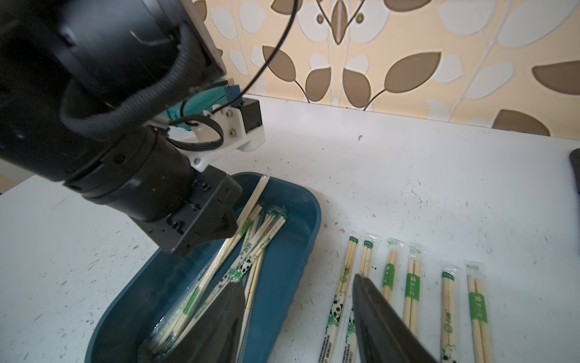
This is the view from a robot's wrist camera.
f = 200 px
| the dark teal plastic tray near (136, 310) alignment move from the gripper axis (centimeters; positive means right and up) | (-17.8, -13.6) |
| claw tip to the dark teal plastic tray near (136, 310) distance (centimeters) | 23.7 |
